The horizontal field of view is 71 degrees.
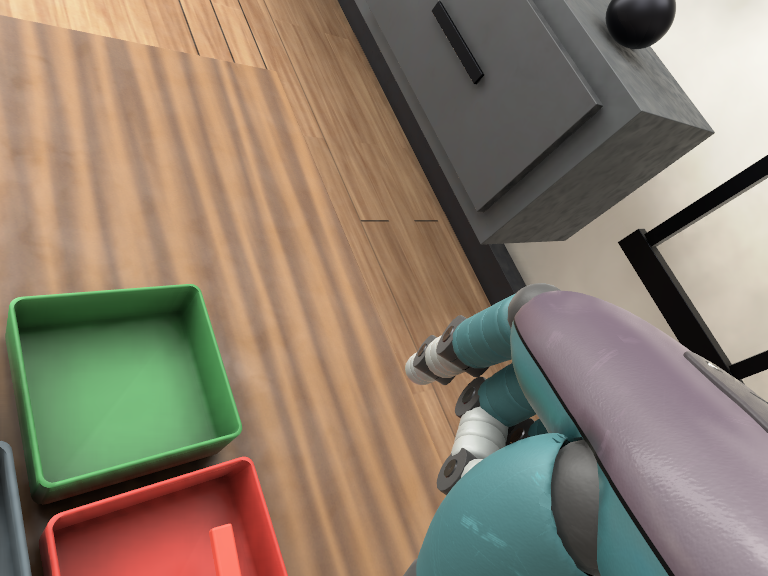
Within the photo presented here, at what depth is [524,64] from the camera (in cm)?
113.9

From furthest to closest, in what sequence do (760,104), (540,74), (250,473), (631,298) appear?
(631,298) > (760,104) > (540,74) > (250,473)

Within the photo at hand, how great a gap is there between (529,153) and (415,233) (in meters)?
0.89

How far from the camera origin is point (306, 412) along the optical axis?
19.42 inches

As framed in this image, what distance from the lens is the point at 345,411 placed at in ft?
1.70

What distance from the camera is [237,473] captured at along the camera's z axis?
1.339 feet

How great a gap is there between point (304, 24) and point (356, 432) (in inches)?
87.79

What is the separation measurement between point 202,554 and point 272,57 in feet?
6.63

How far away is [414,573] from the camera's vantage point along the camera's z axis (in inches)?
4.62

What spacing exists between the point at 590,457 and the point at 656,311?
5.823 ft

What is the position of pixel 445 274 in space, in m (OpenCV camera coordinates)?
(0.226, -0.050, 1.985)

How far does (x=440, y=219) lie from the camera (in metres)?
2.14

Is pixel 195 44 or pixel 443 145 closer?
pixel 443 145

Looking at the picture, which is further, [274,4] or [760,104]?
[274,4]

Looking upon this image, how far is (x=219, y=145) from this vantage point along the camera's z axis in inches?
23.66

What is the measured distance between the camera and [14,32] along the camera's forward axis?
52.7 cm

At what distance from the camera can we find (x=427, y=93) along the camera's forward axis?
135.4 cm

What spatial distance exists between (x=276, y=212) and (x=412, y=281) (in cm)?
128.7

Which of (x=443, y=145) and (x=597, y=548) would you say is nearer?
(x=597, y=548)

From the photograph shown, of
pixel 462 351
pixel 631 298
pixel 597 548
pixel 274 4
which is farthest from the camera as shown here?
pixel 274 4

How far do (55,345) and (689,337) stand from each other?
1.46 meters

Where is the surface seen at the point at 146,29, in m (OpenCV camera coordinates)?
(-0.779, -0.848, 1.768)

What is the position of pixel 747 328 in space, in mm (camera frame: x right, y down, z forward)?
(1005, 112, 1489)
